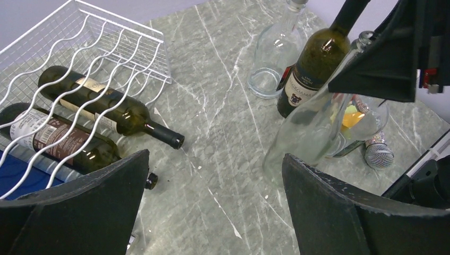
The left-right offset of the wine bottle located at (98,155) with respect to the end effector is 20.7 centimetres to the left.
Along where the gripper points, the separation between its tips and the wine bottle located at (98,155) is 12.5 centimetres.
